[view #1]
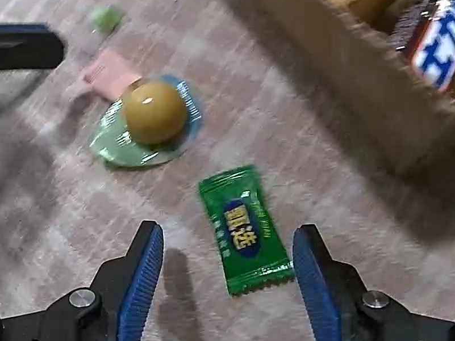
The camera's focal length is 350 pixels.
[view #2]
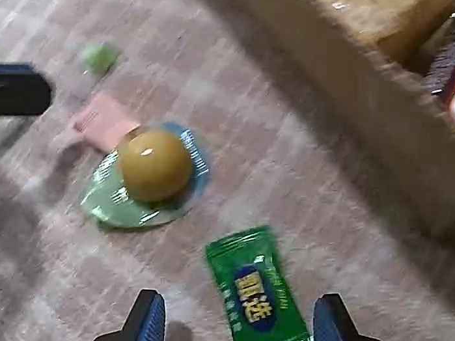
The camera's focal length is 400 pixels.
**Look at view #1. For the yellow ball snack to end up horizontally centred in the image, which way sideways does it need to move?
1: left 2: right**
2

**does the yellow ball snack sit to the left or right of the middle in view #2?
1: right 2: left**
2

